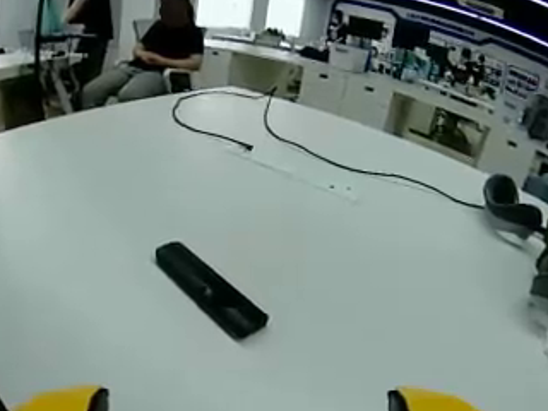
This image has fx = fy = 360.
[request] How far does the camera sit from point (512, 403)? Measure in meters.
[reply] About 0.273 m.
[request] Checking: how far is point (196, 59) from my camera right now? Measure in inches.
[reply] About 90.2 in.
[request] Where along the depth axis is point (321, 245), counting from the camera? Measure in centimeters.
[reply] About 47.5 cm.
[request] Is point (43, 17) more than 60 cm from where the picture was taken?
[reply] Yes.
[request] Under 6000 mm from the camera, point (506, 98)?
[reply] Yes.
